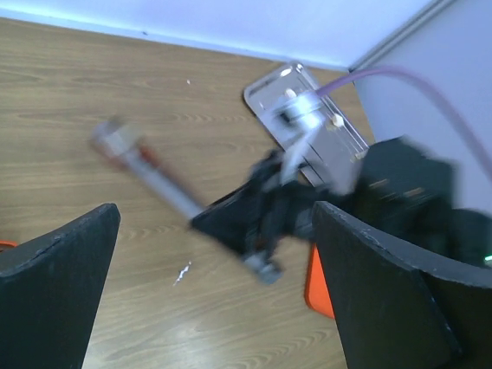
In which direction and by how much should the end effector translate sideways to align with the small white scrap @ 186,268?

In the left-right direction, the small white scrap @ 186,268 is displaced from the claw by 1.9 inches left.

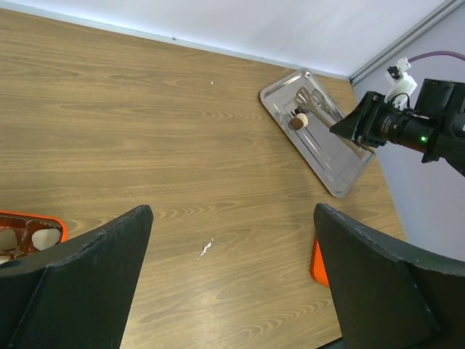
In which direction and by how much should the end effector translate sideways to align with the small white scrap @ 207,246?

In the left-right direction, the small white scrap @ 207,246 is displaced from the claw by 1.9 inches left.

